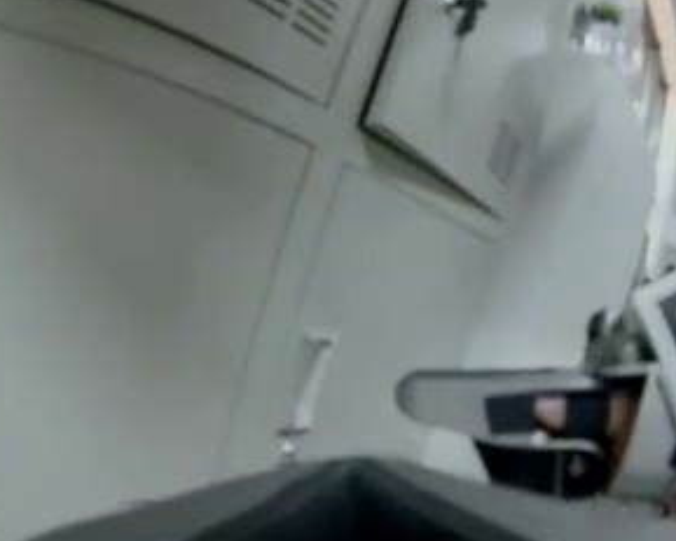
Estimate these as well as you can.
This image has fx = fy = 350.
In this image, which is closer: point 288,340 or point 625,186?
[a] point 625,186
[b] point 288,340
b
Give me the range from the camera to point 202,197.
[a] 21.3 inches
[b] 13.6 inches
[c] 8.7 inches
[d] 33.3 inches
c
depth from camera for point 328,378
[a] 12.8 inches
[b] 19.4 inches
a
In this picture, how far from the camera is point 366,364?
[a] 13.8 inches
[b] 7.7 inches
a
